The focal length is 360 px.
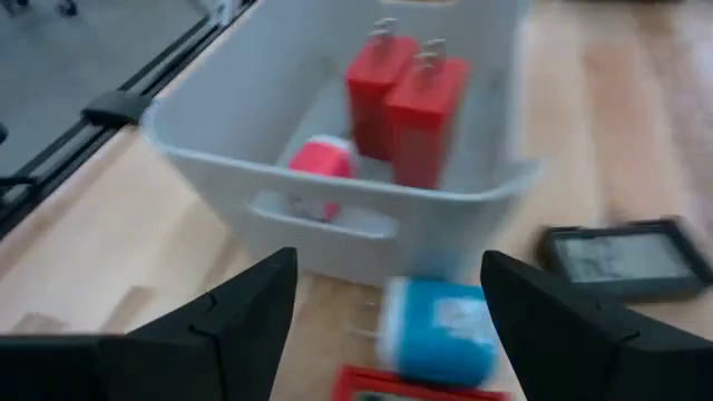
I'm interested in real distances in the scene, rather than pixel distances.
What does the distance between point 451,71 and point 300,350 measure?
152mm

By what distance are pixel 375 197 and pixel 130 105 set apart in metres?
0.258

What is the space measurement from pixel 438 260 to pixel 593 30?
11.78 inches

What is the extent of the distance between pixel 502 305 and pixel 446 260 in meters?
0.040

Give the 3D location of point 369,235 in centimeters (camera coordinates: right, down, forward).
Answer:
(0.4, 1.2, 12.9)

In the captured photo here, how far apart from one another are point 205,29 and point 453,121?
29.9 centimetres

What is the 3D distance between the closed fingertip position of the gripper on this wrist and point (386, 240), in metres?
0.019

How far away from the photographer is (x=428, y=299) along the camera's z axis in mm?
132

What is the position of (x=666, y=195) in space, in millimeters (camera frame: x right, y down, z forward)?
(166, -4, 193)

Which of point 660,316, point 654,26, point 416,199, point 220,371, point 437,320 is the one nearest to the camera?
point 220,371

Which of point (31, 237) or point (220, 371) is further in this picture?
point (31, 237)

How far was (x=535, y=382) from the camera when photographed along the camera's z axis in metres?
0.081

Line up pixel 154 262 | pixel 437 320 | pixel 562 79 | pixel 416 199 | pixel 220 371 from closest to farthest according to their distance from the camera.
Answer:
pixel 220 371
pixel 416 199
pixel 437 320
pixel 154 262
pixel 562 79

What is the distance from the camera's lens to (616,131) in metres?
0.227

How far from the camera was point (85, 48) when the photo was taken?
223.9 centimetres

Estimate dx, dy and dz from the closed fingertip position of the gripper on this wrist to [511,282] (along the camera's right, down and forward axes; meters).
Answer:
(0.028, 0.001, -0.020)

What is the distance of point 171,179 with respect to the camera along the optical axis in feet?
0.765

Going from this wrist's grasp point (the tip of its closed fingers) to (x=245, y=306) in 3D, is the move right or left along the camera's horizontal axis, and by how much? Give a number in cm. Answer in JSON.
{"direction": "left", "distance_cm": 3.2}

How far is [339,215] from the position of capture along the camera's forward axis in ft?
0.644

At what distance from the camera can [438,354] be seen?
12.3 centimetres

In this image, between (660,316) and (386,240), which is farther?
(660,316)

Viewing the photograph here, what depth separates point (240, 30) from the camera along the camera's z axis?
18.5cm

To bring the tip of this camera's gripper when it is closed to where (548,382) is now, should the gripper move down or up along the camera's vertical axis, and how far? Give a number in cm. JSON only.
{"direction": "down", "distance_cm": 2.0}

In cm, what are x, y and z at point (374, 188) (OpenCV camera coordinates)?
(0.5, -0.4, 10.4)

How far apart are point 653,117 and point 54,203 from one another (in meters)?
0.389

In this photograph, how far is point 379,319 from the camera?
16.3 cm

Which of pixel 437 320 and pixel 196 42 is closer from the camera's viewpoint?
pixel 437 320
